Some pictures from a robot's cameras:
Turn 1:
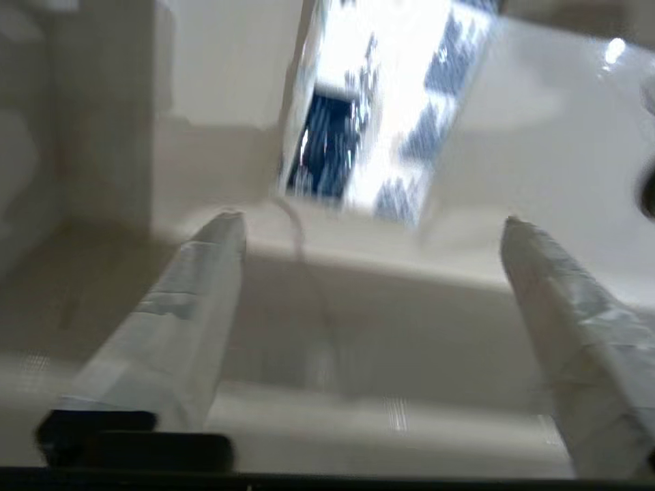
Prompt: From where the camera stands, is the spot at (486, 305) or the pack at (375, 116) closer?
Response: the pack at (375, 116)

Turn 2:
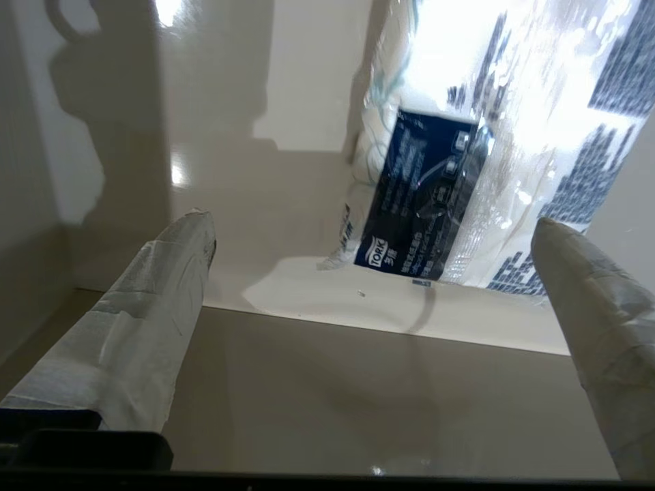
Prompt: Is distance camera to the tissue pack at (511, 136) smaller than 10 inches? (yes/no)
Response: yes

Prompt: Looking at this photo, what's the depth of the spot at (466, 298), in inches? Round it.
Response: approximately 10 inches

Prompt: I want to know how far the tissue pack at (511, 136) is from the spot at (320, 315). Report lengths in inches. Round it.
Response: approximately 6 inches

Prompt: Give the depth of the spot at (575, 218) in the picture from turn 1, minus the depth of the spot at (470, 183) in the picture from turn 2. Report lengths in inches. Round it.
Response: 6 inches

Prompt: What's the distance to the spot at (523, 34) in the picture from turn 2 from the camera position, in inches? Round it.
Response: approximately 6 inches

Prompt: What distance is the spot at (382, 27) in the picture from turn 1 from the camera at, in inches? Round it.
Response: approximately 10 inches

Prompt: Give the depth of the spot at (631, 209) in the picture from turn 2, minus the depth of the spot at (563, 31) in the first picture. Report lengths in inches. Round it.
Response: -3 inches

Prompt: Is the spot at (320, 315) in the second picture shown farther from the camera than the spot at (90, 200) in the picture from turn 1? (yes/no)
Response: no

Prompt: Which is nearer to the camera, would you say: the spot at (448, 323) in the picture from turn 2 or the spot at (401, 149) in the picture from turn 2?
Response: the spot at (401, 149) in the picture from turn 2

